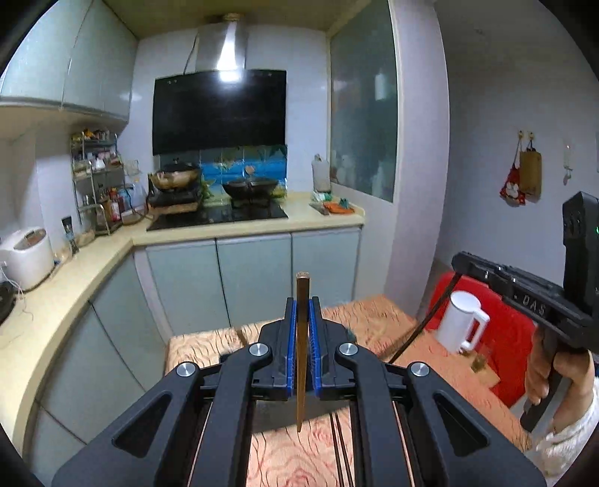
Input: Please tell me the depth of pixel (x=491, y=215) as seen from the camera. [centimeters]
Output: ~147.2 centimeters
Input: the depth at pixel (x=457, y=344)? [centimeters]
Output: ~68.4 centimeters
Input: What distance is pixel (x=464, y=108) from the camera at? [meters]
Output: ~1.431 meters
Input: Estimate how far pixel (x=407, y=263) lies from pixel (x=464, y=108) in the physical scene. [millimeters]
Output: ~1755 millimeters
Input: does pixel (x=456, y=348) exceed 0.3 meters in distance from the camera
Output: yes
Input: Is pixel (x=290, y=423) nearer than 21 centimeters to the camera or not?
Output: no
